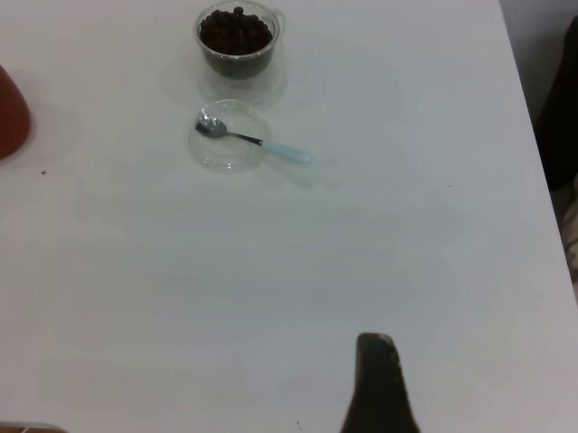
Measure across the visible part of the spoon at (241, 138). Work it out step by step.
Physical size ≈ 13.1 cm
Edge pixels: (196, 121), (307, 163)
Size in pixels = √((307 − 196)² + (163 − 121)²) = 119 px
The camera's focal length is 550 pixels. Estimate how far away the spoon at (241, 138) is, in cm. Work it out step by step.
Depth = focal length × physical size ÷ size in pixels = 550 × 13.1 ÷ 119 = 60.5 cm
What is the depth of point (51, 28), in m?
0.665
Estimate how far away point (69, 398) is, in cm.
44.8
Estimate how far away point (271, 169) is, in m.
0.569
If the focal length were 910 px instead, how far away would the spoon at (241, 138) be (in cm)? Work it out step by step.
Depth = focal length × physical size ÷ size in pixels = 910 × 13.1 ÷ 119 = 100.2 cm
